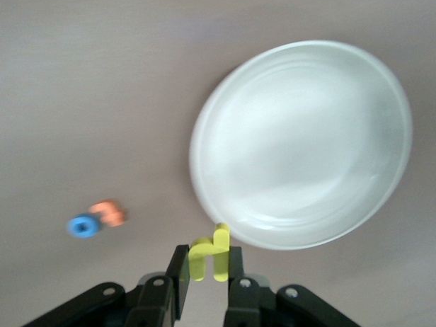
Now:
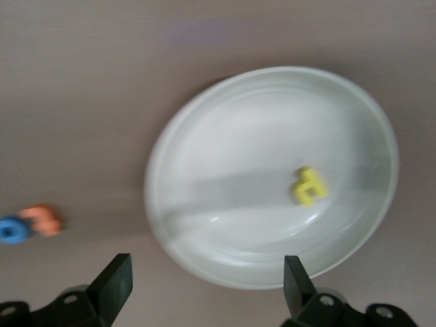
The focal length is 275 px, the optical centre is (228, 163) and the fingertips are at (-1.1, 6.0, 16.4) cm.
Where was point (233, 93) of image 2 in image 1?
[250, 75]
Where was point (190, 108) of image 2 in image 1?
[216, 97]
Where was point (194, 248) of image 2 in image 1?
[238, 219]
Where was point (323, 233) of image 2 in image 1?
[344, 196]
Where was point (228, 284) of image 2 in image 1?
[270, 247]
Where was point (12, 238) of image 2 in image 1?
[86, 232]
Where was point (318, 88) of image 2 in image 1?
[324, 59]
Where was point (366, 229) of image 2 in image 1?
[383, 191]
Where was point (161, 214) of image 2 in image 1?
[208, 194]
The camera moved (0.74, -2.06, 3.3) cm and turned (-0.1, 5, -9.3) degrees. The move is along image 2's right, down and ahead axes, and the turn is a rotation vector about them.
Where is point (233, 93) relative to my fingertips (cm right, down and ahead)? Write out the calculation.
In image 1: (250, 75)
Lens distortion: small
Corrected for the turn = (250, 75) rotated by (0.1, -5, 9.3) degrees = (240, 78)
Disparity in y = 78 − 93 = -15 px
Pixels from centre = 78 − 163 = -85 px
Depth = (focal length × move down − pixels from centre × move ahead) / disparity = (275 × (-2.06) − (-85) × 3.3) / (-15) = (-566.5 − (-280.5)) / (-15) = -286 / (-15) = 19.1 cm
Right of the camera = (x − centre x) × depth / focal length = (233 − 228) × 19.1 / 275 = 0.3 cm
Down from the camera = (y − centre y) × depth / focal length = (93 − 163) × 19.1 / 275 = -4.9 cm
Offset = (right, down, depth) − fingertips = (0.3, -4.9, 19.1) − (-1.1, 6.0, 16.4) = (1.4, -10.9, 2.7) cm
Between the fingers? no
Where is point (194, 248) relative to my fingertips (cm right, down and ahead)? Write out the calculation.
In image 1: (238, 219)
Lens distortion: small
Corrected for the turn = (238, 219) rotated by (0.1, -5, 9.3) degrees = (205, 218)
Disparity in y = 218 − 248 = -30 px
Pixels from centre = 218 − 163 = 55 px
Depth = (focal length × move down − pixels from centre × move ahead) / disparity = (275 × (-2.06) − 55 × 3.3) / (-30) = (-566.5 − 181.5) / (-30) = -748 / (-30) = 24.9 cm
Right of the camera = (x − centre x) × depth / focal length = (194 − 228) × 24.9 / 275 = -3.1 cm
Down from the camera = (y − centre y) × depth / focal length = (248 − 163) × 24.9 / 275 = 7.7 cm
Offset = (right, down, depth) − fingertips = (-3.1, 7.7, 24.9) − (-1.1, 6.0, 16.4) = (-2.0, 1.7, 8.5) cm
Between the fingers? no
